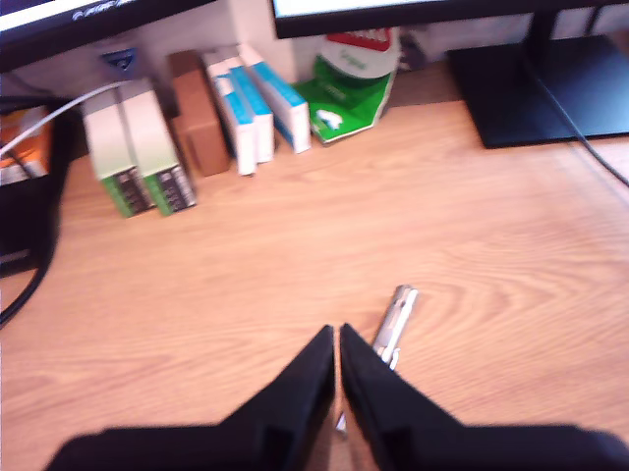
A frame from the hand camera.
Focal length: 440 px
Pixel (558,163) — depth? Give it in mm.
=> about 403 mm
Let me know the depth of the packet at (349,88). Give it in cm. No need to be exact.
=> about 48 cm
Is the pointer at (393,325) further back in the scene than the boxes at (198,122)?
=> no
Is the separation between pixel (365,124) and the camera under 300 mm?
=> no
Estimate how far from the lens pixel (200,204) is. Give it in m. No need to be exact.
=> about 0.41 m
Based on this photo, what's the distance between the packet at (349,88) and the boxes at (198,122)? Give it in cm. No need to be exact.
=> about 17 cm
